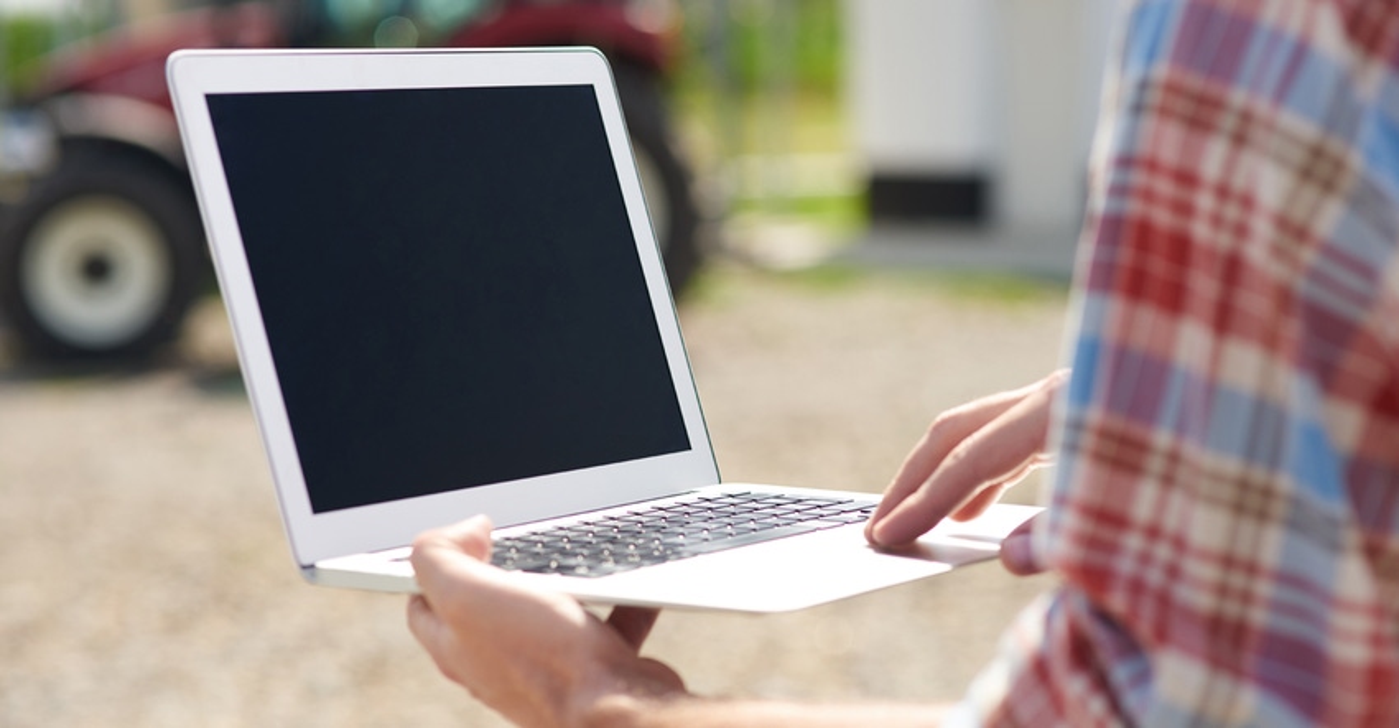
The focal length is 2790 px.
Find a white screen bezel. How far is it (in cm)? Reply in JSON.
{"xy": [257, 350], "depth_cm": 115.4}
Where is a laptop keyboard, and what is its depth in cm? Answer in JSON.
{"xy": [672, 532], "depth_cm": 116.9}
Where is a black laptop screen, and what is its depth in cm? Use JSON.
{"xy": [446, 287], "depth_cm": 120.3}
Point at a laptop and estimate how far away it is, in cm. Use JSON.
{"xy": [491, 340], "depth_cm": 120.9}
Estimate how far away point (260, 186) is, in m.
1.180
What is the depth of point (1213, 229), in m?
0.825
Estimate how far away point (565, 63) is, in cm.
128.8
